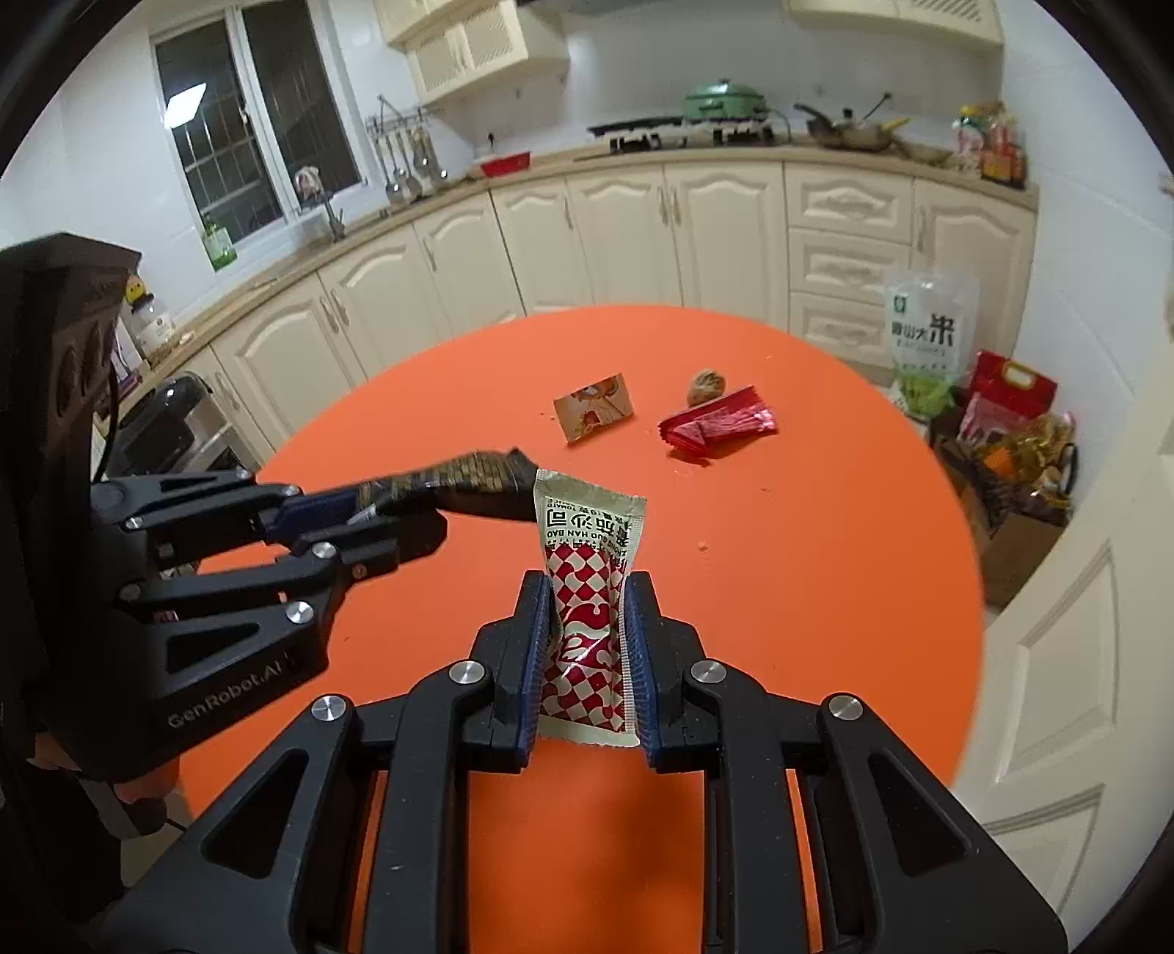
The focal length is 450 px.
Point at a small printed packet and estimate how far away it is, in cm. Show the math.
Pixel: (595, 406)
Edges: (559, 423), (629, 392)
Size in pixels = sqrt((629 - 559)^2 + (423 - 392)^2) = 77 px
Real size: about 5.2 cm
Depth = focal length * real size / size in pixels = 450 * 5.2 / 77 = 30.4 cm
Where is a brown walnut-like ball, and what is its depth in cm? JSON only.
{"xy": [706, 386], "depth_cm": 28.1}
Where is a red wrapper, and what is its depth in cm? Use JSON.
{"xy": [720, 430], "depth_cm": 26.0}
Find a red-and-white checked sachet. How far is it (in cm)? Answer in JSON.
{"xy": [588, 588], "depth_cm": 11.9}
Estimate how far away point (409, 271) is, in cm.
150.5
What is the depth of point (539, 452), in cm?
29.5
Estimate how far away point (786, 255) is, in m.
1.260
